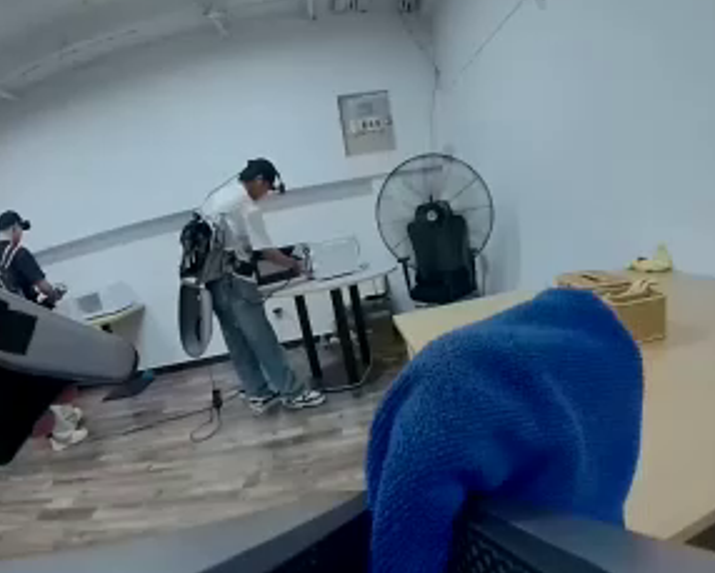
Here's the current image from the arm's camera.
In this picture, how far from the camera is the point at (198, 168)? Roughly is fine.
3.3 meters
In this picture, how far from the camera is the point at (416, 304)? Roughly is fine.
3.2 meters
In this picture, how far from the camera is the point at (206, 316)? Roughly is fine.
2.2 meters
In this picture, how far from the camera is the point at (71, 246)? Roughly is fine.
3.3 meters
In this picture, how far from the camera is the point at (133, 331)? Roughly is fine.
3.5 meters
